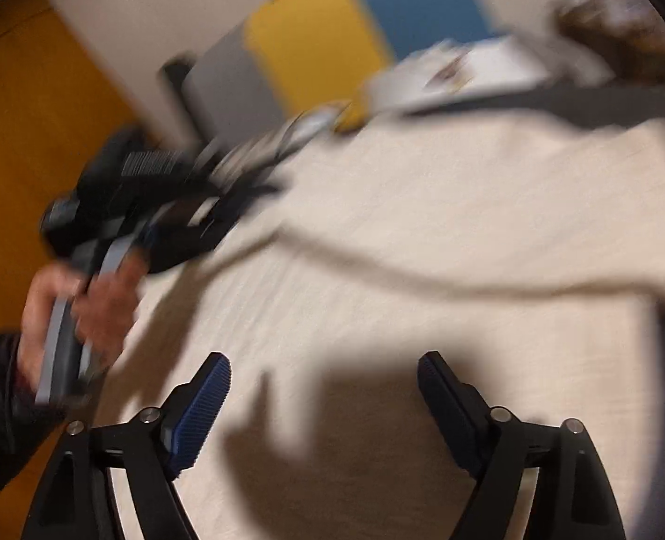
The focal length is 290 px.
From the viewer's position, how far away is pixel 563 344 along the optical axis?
0.104 meters

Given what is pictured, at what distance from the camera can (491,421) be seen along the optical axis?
0.213ft

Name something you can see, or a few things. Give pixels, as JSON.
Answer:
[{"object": "orange wooden wardrobe", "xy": [23, 155]}]

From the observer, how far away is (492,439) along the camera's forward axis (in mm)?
61

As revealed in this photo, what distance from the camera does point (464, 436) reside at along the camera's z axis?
67 mm

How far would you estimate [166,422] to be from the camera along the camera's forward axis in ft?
0.210

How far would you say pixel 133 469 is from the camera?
0.044 m
